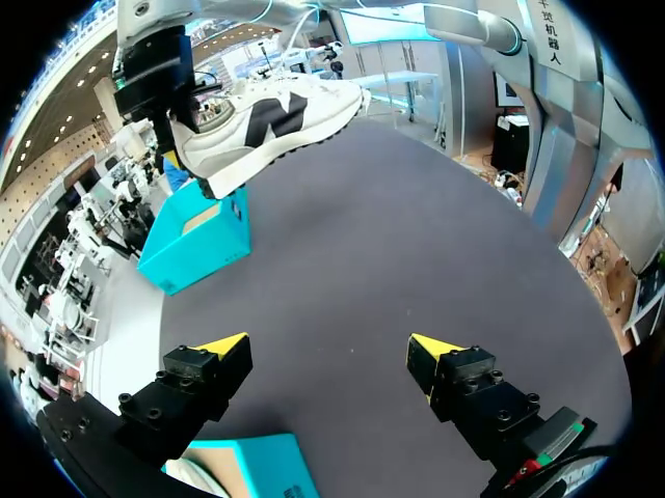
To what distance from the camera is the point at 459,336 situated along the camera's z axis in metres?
0.28

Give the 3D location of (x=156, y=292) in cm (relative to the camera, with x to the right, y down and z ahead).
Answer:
(-57.0, 12.4, 54.7)

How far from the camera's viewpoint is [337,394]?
0.28m

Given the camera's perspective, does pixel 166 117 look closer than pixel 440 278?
Yes

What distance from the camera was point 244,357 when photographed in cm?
9.7

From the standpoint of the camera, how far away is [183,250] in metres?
0.43

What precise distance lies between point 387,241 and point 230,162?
32.4cm

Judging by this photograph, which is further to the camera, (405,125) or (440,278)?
(405,125)

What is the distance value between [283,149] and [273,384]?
14.08 inches

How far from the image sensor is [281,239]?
523mm

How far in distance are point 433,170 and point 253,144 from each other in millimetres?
508

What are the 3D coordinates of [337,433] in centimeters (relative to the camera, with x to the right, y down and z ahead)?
(1.0, 25.9, 24.0)

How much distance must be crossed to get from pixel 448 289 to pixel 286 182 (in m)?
0.59

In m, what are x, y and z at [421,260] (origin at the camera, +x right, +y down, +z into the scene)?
(0.170, 0.012, 0.386)

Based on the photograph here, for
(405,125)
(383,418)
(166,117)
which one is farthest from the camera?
(405,125)

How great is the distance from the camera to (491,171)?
1.57 meters

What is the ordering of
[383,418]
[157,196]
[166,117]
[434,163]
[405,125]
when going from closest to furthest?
1. [166,117]
2. [383,418]
3. [434,163]
4. [405,125]
5. [157,196]

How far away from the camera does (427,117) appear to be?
235.0cm

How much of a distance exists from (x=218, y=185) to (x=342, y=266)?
0.886 feet

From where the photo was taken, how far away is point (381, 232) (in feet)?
1.49

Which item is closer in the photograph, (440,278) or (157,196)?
(440,278)

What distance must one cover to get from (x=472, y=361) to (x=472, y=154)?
2509 millimetres

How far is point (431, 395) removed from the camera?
7.2cm
